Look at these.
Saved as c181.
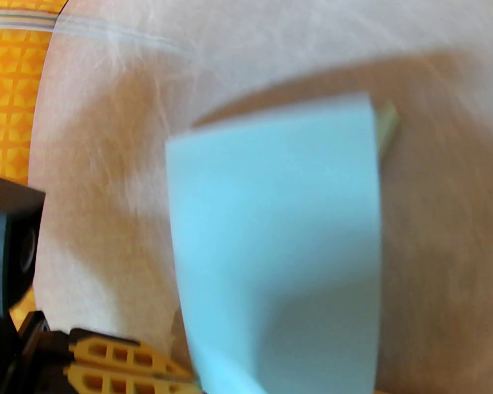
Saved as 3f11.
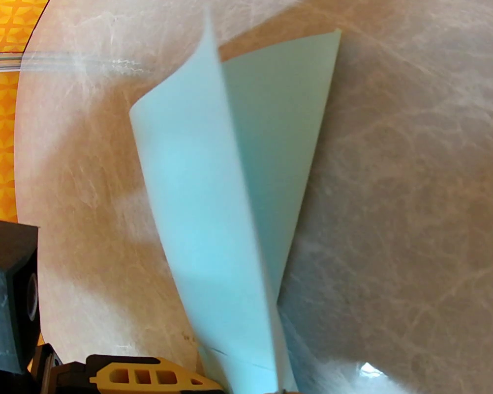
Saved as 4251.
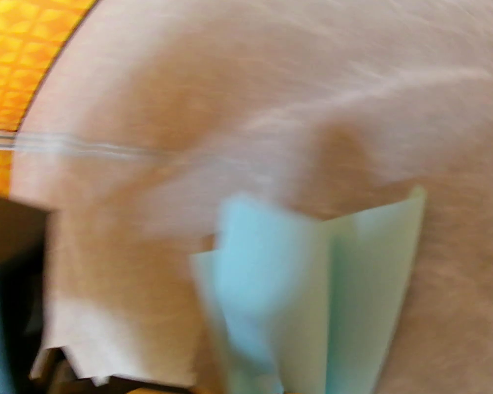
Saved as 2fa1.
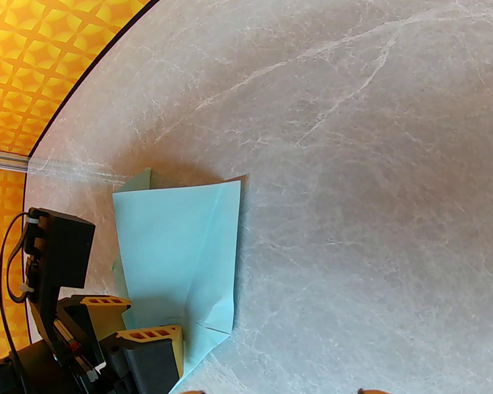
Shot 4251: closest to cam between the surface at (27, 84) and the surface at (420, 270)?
The surface at (420, 270)
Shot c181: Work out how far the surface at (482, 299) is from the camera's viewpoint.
2.4 in
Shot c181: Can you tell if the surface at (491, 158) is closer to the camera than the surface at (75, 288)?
Yes
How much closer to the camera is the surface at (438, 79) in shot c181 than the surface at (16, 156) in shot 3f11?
16.5 in
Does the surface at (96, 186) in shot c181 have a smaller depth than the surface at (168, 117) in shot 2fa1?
Yes
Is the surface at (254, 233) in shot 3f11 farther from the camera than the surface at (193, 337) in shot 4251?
No
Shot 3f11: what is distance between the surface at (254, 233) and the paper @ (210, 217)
0.9 in
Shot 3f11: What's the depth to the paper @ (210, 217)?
5.0 in
